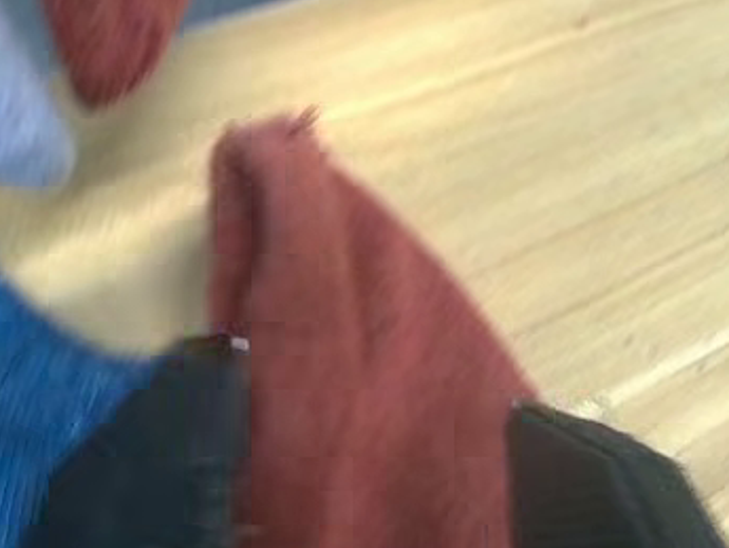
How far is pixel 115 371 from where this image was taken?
13.2 centimetres

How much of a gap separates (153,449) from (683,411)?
5.11 inches

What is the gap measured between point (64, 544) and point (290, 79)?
14.6 centimetres

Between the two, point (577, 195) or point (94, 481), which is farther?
point (577, 195)

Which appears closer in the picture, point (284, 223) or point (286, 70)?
point (284, 223)

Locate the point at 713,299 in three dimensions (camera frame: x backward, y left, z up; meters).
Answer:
(-0.184, -0.074, -0.006)

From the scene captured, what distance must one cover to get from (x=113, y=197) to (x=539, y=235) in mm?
91

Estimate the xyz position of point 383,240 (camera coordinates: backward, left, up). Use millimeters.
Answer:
(-143, -3, 5)

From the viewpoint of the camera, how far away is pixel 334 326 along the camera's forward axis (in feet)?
0.43

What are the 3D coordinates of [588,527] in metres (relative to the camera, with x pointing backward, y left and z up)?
(-0.081, -0.022, -0.025)

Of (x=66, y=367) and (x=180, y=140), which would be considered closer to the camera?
(x=66, y=367)

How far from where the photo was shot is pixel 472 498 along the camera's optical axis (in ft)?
0.42

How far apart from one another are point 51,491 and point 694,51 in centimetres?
19.5

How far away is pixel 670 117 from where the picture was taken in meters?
0.20

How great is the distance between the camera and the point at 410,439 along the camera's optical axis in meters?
0.13

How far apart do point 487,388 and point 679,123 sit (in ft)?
0.33

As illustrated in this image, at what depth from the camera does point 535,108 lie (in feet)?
0.66

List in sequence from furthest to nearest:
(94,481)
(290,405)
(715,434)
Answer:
1. (715,434)
2. (290,405)
3. (94,481)

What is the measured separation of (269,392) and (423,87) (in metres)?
0.10

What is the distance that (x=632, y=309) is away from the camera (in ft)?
0.59

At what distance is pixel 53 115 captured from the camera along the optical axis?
0.435ft

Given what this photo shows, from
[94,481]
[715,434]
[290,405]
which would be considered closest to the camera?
[94,481]

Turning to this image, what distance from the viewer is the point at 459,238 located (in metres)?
0.18
